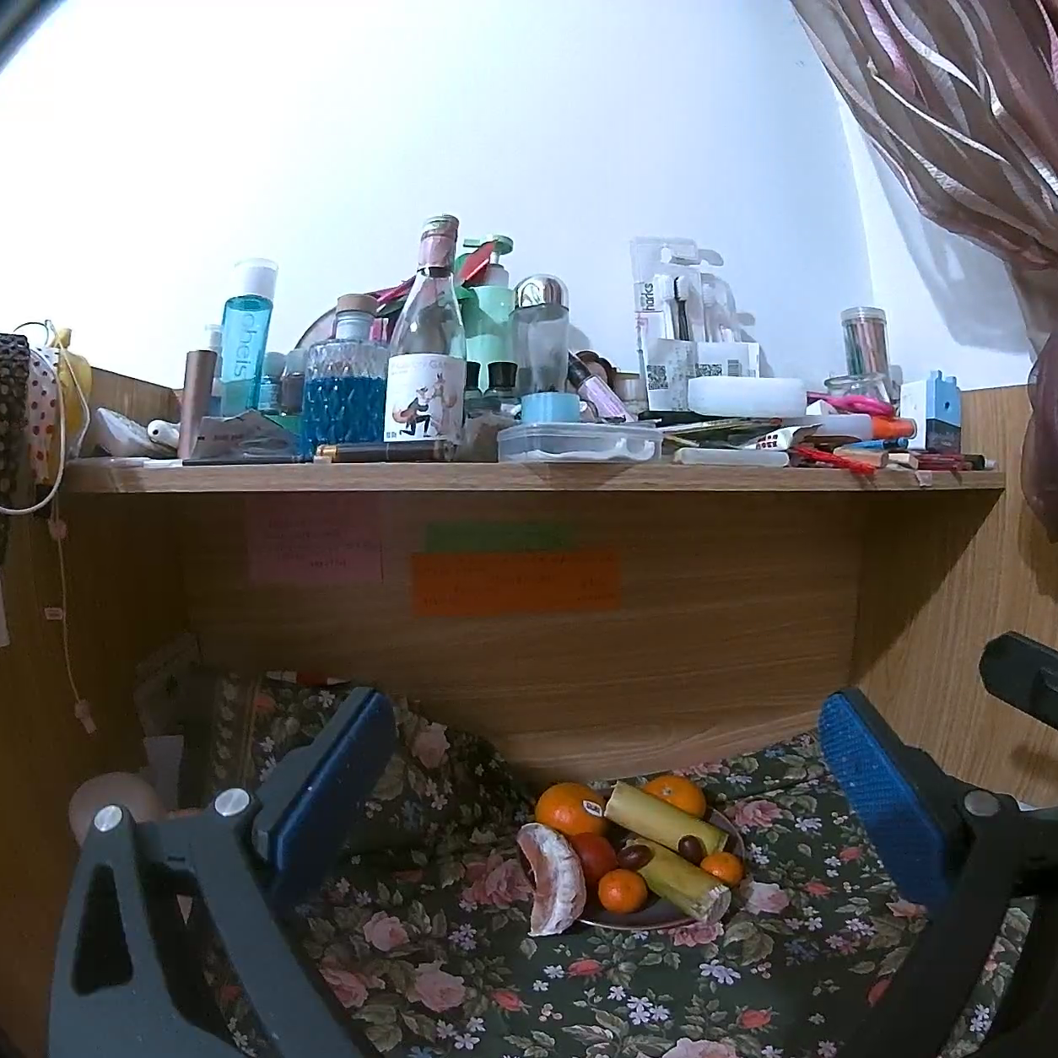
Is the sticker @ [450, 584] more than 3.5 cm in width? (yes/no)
yes
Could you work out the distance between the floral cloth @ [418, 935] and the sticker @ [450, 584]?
Measured point to point, the floral cloth @ [418, 935] and the sticker @ [450, 584] are 32.2 cm apart.
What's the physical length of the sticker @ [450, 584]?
The maximum extent of the sticker @ [450, 584] is roughly 20.8 cm.
